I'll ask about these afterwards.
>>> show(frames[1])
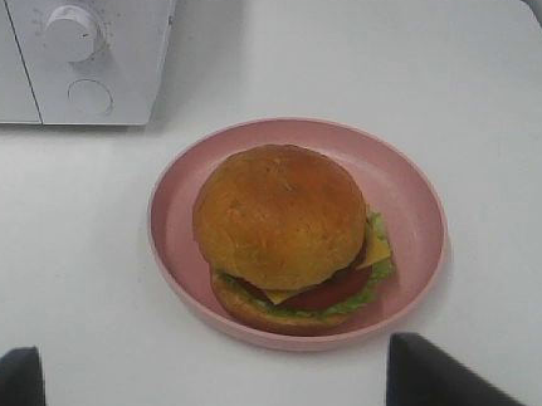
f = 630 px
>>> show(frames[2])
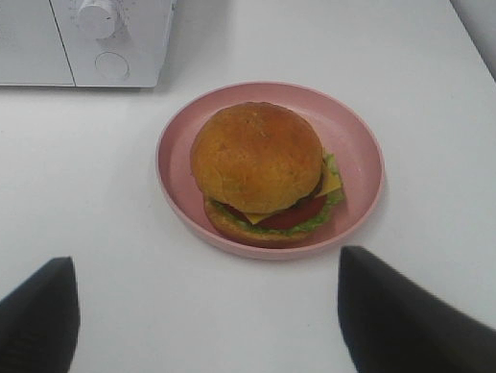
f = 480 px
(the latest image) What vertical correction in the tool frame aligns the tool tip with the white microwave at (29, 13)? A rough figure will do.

up 4 cm

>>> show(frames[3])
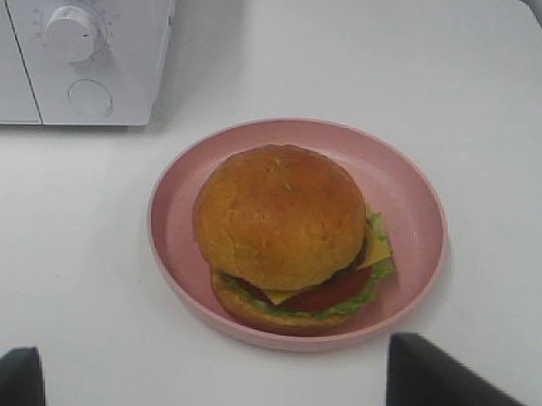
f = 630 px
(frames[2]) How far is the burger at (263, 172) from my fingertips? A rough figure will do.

approximately 24 cm

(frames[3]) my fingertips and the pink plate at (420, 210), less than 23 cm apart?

no

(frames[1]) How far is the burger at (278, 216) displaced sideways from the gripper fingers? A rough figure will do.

right 4 cm

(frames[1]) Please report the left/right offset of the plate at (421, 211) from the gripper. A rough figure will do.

right 16 cm

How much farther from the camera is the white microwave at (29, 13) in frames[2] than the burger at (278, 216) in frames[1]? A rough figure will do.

12 cm

